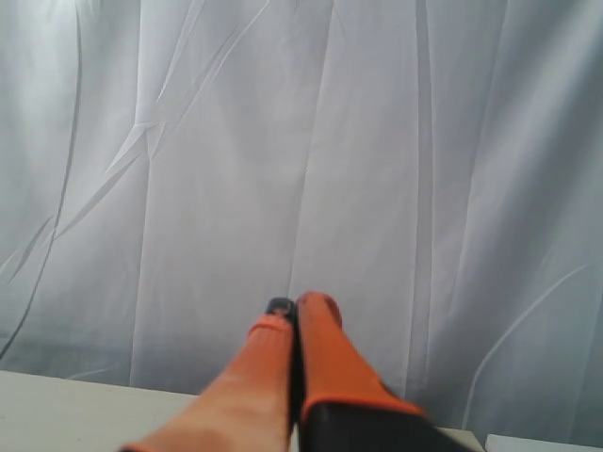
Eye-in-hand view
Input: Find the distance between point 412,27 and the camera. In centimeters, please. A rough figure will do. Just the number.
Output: 68
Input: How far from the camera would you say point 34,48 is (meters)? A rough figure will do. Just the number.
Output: 0.72
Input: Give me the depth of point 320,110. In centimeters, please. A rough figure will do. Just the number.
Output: 71
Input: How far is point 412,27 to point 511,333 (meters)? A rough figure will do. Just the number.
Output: 0.52
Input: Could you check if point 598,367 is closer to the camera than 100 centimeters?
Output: yes
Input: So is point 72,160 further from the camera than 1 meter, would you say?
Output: no
